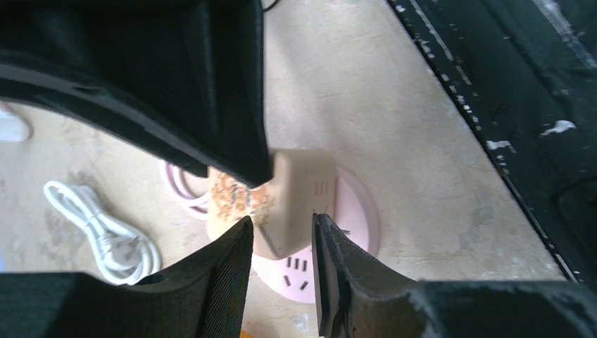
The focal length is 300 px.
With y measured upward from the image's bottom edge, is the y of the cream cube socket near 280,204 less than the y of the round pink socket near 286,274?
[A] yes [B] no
B
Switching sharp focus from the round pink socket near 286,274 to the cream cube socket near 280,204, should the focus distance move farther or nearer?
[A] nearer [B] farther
A
